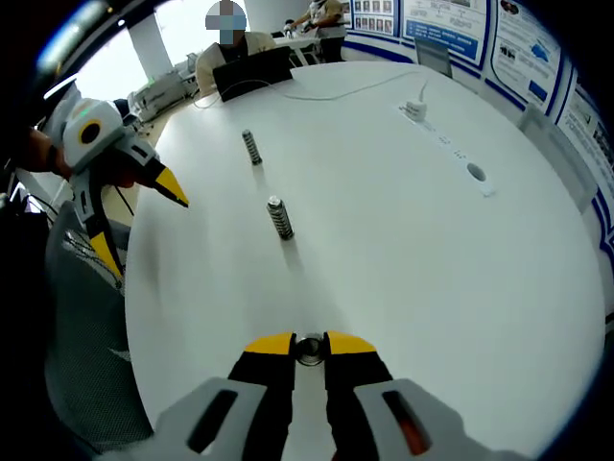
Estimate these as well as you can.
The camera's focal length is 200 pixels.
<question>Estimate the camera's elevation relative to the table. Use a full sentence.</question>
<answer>The camera is 188 mm above the table.</answer>
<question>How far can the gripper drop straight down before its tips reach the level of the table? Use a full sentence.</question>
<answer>To bring its tips level with the table, the hand must descend 49 mm.</answer>
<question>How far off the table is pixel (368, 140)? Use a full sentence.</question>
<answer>Relative to the table, the height of pixel (368, 140) is 0 mm.</answer>
